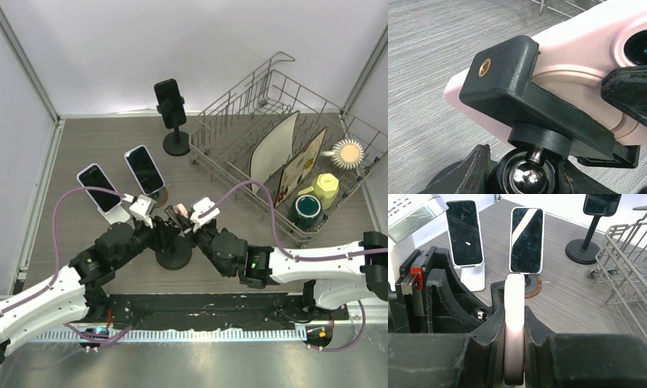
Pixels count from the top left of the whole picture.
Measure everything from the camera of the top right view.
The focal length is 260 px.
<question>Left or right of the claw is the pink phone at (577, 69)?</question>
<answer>right</answer>
